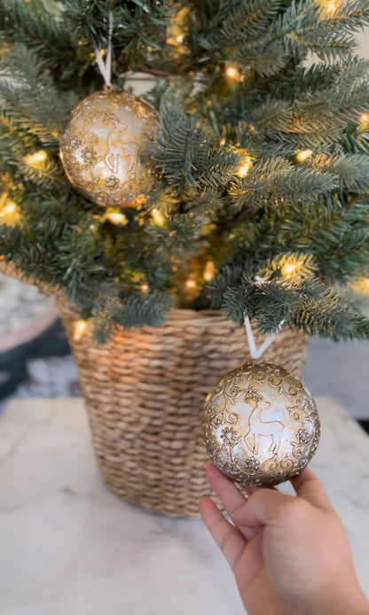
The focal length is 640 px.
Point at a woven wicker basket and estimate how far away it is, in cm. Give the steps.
Position in the image: (162, 401)
Edge pixels: (109, 486), (215, 313)
Size in the image = sqrt((215 - 109)**2 + (486 - 313)**2) = 203 px
Physical size ~ 20.6 cm
Distance from the camera = focal length * physical size / size in the image = 640 * 20.6 / 203 = 64.9 cm
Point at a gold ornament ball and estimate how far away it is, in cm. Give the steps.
Position in the image: (261, 424)
Edge pixels: (253, 361), (268, 486)
Size in the image = sqrt((268 - 253)**2 + (486 - 361)**2) = 126 px
Physical size ~ 9.9 cm
Distance from the camera = focal length * physical size / size in the image = 640 * 9.9 / 126 = 50.3 cm
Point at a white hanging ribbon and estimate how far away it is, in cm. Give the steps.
Position in the image: (108, 60)
Edge pixels: (105, 85), (109, 11)
Size in the image = sqrt((109 - 105)**2 + (85 - 11)**2) = 74 px
Physical size ~ 6.2 cm
Distance from the camera = focal length * physical size / size in the image = 640 * 6.2 / 74 = 53.6 cm
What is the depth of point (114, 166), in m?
0.506
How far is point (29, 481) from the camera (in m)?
0.791
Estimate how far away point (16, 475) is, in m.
0.808
